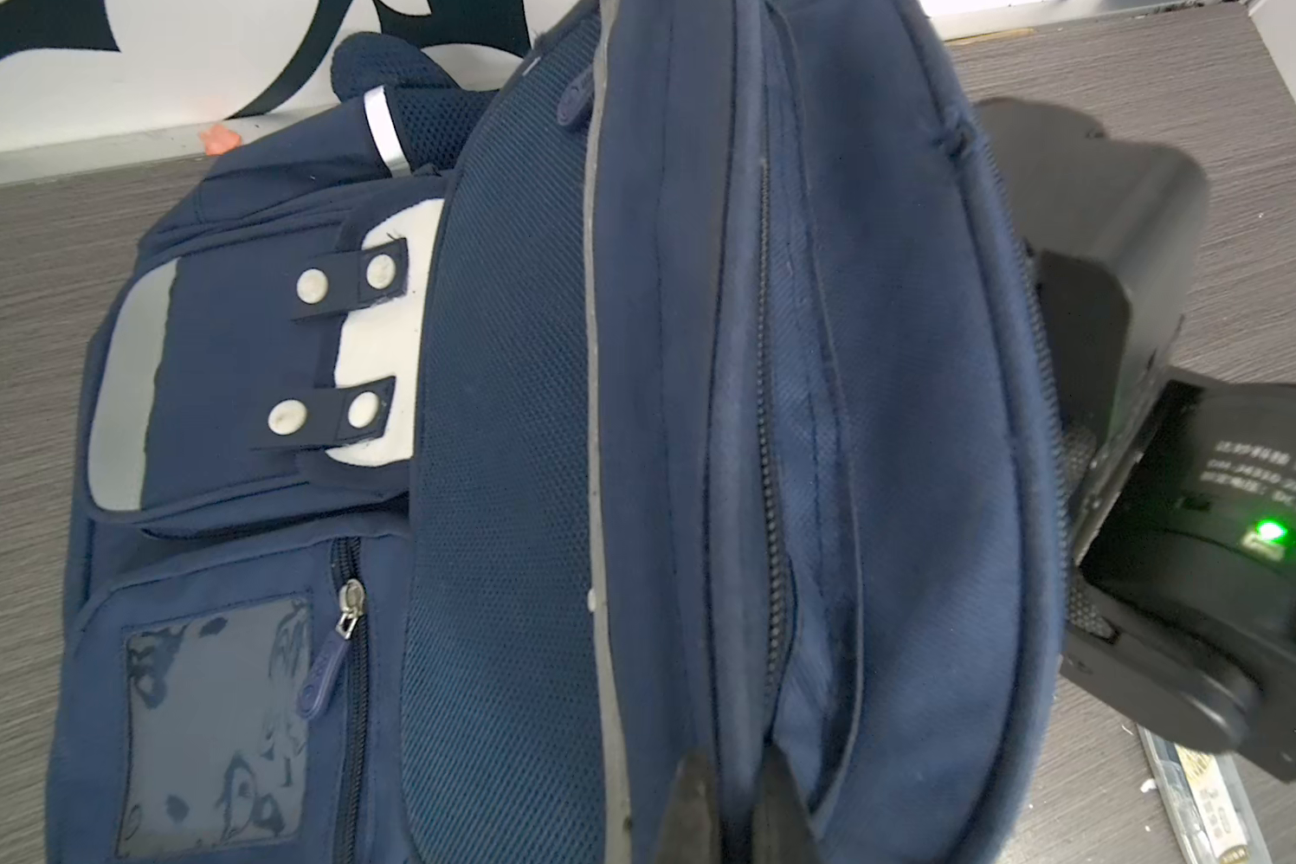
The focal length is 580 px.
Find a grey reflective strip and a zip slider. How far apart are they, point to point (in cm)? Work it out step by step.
Grey reflective strip: at (116, 454), depth ≈ 24.6 cm
Zip slider: at (353, 598), depth ≈ 24.0 cm
Gap in the image plane ≈ 11.9 cm
Depth gap = 24.6 - 24.0 = 0.6 cm
Total distance = sqrt(gap in the image plane^2 + depth gap^2) = sqrt(11.9^2 + 0.6^2) = 11.9 cm
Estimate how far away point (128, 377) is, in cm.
25.6
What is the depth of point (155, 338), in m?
0.260
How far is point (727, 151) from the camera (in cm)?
9.4
